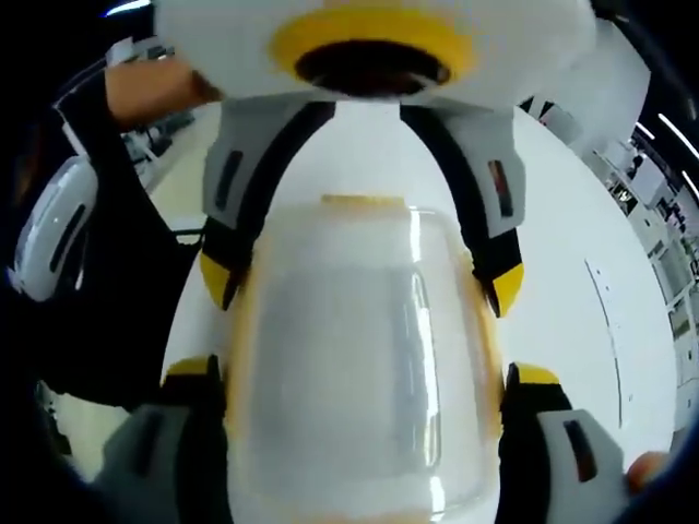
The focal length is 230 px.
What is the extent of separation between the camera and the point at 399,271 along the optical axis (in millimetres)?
225

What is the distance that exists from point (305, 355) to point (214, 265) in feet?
0.351

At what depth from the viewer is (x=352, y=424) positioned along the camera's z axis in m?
0.145

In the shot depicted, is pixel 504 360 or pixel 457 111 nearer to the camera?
pixel 457 111

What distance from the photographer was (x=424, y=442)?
0.136m

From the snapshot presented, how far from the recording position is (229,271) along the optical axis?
0.345ft

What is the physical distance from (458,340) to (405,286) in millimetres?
71

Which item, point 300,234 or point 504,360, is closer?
point 504,360

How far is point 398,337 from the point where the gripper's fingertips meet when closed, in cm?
6.3

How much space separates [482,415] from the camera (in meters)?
0.146

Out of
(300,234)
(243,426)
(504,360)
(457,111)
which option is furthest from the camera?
(300,234)

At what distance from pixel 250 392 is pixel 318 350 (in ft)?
0.230

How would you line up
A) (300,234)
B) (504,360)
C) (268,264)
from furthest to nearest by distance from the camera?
(300,234) → (268,264) → (504,360)

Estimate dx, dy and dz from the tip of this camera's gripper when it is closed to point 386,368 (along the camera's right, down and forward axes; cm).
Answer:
(0.9, 2.8, 4.5)

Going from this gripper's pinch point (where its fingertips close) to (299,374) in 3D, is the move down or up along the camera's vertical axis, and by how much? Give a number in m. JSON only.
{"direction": "down", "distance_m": 0.033}

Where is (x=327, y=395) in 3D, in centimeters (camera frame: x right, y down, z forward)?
(-2.7, 10.2, 15.8)

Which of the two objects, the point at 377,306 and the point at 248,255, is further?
the point at 377,306

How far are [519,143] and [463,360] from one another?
669mm

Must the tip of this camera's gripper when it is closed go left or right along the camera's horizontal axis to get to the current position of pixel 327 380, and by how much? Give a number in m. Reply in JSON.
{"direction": "left", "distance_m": 0.038}

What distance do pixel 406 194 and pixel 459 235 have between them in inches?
3.48

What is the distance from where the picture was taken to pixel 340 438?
138 mm

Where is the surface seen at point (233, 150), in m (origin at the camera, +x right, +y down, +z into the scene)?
(-0.051, -0.046, 0.073)

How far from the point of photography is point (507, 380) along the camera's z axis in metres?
0.085

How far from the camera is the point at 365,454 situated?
131 mm

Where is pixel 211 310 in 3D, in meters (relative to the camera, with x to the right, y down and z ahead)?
(-0.147, 0.045, 0.188)

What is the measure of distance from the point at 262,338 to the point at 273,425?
76 millimetres

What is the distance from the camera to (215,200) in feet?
0.277
